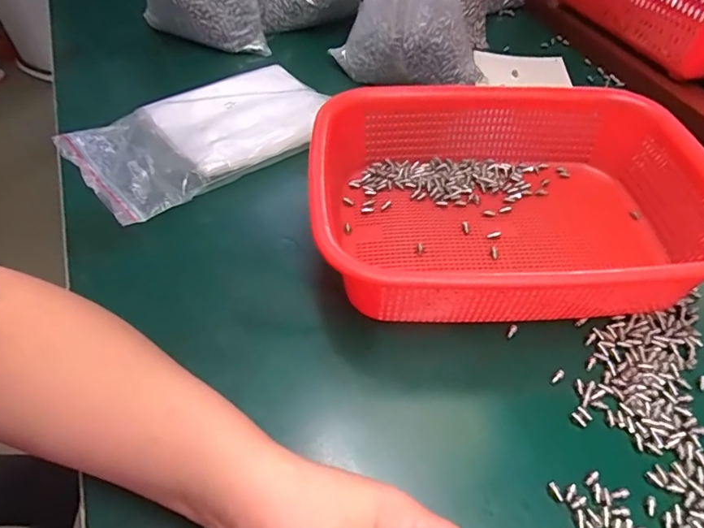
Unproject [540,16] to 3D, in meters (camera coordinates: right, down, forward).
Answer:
(0.247, -0.324, 0.615)

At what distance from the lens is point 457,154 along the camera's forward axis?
425 mm

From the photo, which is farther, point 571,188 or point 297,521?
point 571,188

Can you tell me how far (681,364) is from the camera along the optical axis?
303 millimetres

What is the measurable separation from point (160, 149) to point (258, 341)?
0.216 meters

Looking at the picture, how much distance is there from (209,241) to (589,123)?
1.091ft

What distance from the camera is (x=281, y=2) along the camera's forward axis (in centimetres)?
57.6

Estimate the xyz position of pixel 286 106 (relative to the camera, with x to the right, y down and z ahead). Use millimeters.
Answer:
(-64, -154, 472)

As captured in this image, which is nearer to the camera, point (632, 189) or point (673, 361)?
point (673, 361)

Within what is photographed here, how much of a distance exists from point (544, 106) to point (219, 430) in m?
0.352

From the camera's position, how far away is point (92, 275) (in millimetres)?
360

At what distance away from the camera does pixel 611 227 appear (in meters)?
0.385

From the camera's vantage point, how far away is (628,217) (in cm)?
38.9

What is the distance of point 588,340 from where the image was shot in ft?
1.038

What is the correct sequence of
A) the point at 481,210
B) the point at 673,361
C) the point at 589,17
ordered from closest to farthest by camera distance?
1. the point at 673,361
2. the point at 481,210
3. the point at 589,17

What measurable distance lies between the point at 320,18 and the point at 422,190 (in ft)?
1.055

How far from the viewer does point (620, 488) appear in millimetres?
255

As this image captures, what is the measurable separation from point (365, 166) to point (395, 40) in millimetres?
131

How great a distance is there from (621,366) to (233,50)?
1.722 feet

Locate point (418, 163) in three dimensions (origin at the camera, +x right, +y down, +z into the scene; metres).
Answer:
(0.060, -0.089, 0.423)

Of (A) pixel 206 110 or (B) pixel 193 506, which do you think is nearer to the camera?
(B) pixel 193 506

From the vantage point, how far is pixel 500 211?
1.272 feet

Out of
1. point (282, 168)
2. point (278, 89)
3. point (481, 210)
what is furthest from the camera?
point (278, 89)
